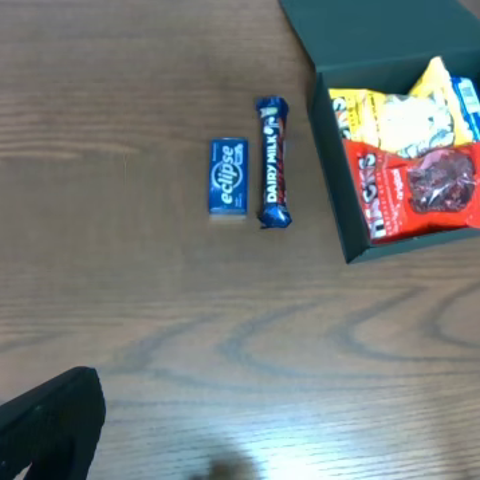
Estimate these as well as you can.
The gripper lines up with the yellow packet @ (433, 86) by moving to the right.
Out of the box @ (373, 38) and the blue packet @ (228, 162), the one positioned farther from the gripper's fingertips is the box.
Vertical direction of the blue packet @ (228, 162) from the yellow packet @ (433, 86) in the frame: down
